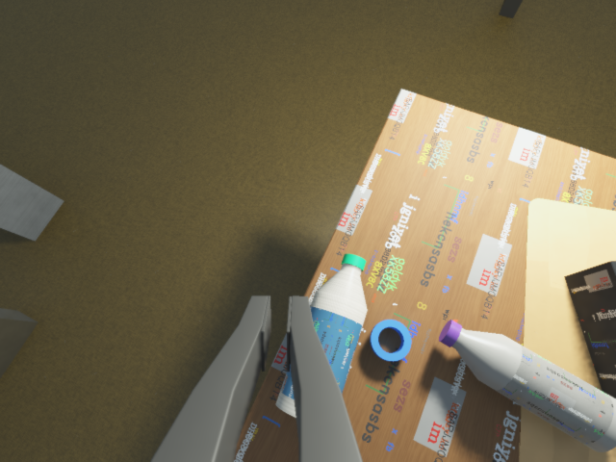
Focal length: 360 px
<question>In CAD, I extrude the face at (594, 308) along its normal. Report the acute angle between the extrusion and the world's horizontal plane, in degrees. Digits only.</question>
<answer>0</answer>
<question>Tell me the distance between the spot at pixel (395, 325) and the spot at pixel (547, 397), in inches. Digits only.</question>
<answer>6.8</answer>
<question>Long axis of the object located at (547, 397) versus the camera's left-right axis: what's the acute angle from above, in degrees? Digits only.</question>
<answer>32</answer>
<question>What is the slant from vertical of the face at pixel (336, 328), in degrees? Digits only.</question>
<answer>81</answer>
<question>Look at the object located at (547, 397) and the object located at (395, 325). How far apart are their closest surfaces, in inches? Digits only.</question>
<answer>1.3</answer>
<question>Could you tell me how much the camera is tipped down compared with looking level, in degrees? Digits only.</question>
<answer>71</answer>
